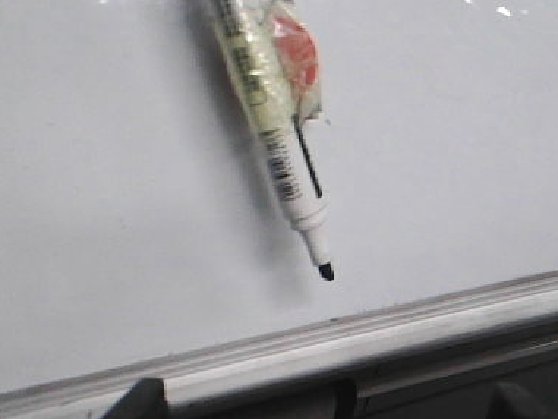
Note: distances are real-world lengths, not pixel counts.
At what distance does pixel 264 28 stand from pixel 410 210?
88 mm

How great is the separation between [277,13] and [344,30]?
2.5cm

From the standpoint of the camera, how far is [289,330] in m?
0.268

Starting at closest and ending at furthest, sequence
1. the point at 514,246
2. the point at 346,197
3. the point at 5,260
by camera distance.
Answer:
the point at 5,260 → the point at 346,197 → the point at 514,246

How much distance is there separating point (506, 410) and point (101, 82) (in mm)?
170

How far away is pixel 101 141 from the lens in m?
0.233

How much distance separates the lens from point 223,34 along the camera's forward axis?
22.2 centimetres

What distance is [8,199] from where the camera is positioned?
0.752 feet

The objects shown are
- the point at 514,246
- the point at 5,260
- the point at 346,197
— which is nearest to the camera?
the point at 5,260

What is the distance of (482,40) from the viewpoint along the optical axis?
26.0cm

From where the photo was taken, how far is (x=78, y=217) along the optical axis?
23.6 centimetres

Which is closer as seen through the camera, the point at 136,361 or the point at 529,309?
the point at 136,361

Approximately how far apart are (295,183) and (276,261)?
0.121 feet

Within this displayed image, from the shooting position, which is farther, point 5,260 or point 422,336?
point 422,336

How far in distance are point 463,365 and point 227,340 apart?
0.187m

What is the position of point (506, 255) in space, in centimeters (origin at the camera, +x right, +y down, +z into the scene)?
(9.1, 1.9, 28.5)

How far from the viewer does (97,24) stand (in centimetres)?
22.7

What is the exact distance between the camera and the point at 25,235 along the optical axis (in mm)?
233

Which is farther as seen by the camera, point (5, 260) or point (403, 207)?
point (403, 207)

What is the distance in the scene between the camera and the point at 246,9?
0.722 ft

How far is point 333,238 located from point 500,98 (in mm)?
82

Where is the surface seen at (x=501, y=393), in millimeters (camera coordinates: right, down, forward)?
(33, 27, 105)

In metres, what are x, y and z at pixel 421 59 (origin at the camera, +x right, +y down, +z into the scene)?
(0.051, -0.053, 0.256)
